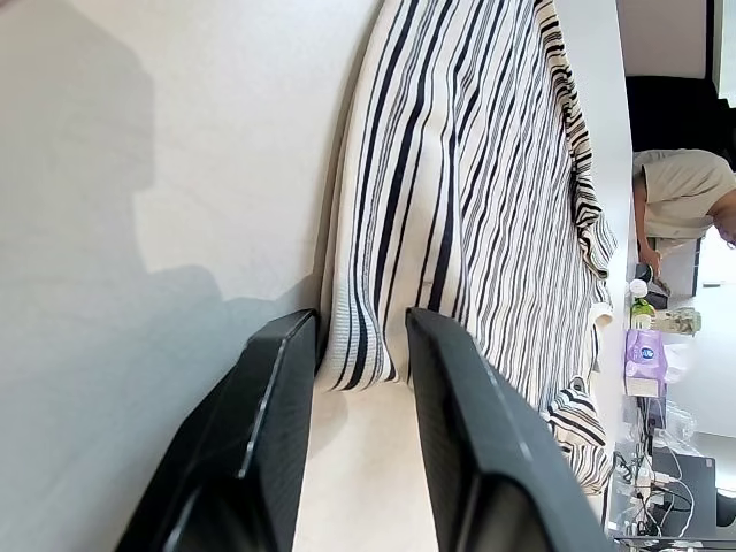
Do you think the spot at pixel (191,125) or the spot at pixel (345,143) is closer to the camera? the spot at pixel (191,125)
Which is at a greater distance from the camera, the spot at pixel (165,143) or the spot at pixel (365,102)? the spot at pixel (365,102)
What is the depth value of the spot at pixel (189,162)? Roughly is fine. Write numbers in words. seventy-five millimetres
